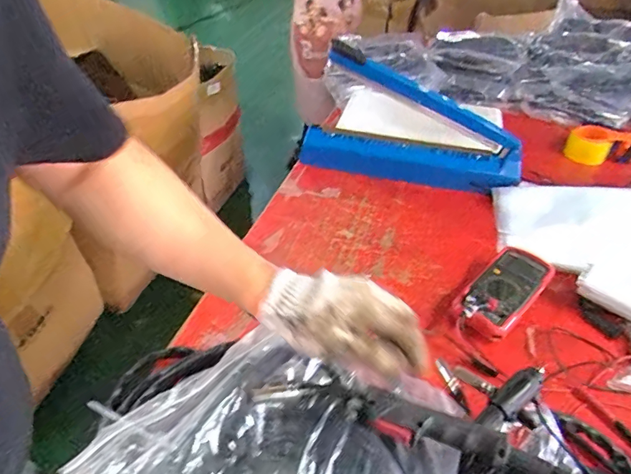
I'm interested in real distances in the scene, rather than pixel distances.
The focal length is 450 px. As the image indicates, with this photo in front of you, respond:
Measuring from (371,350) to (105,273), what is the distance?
1.402 metres

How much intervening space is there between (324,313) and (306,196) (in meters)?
0.665

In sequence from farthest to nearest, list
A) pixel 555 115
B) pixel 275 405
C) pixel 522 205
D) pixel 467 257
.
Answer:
1. pixel 555 115
2. pixel 522 205
3. pixel 467 257
4. pixel 275 405

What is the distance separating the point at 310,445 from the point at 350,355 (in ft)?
0.472

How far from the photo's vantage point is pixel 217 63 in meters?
2.012

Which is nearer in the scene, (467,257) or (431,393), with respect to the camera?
(431,393)

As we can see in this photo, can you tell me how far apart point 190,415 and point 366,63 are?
80.9cm

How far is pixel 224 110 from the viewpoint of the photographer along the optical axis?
1.969 m

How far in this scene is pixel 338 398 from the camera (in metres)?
0.499

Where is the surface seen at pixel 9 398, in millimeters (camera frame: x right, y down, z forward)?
(-233, 123, 344)

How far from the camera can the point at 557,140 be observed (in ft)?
3.932

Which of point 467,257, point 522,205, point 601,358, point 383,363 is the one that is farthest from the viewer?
point 522,205

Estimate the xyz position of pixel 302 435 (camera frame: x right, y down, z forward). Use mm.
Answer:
(-14, 209, 477)

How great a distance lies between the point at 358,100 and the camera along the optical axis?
126.5 centimetres

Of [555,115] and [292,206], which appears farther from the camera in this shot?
[555,115]

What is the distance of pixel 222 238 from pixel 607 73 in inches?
48.02

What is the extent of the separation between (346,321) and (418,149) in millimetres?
730

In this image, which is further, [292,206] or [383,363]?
[292,206]

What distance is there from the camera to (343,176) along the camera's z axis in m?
1.116

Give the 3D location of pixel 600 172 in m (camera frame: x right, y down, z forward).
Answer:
(0.757, -0.171, 1.201)

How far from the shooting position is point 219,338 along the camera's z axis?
2.356 feet

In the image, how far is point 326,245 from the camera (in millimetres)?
911

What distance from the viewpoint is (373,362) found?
390 mm
